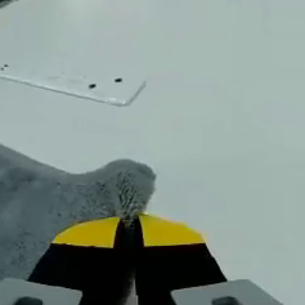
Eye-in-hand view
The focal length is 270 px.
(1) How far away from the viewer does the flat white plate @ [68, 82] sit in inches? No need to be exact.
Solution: around 13 in
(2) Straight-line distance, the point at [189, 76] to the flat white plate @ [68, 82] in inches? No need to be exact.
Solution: around 6 in
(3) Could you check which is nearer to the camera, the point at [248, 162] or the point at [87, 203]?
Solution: the point at [87, 203]
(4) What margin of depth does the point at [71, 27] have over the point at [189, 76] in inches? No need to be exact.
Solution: around 7 in
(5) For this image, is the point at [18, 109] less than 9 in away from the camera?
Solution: no
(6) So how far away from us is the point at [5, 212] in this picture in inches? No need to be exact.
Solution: around 7 in
